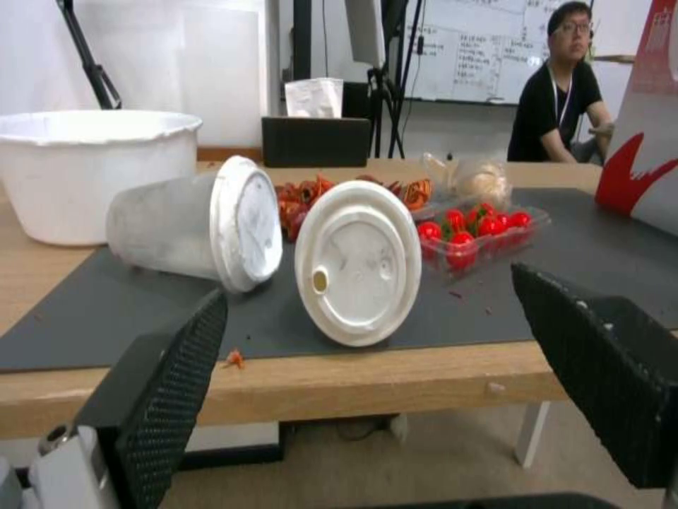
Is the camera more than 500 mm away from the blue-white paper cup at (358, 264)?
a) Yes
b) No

b

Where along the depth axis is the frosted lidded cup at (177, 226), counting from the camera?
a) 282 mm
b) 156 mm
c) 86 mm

a

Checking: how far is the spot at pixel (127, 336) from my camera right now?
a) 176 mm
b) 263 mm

b

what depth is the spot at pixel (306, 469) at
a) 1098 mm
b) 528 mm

a

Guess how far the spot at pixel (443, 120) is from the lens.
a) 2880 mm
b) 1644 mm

a

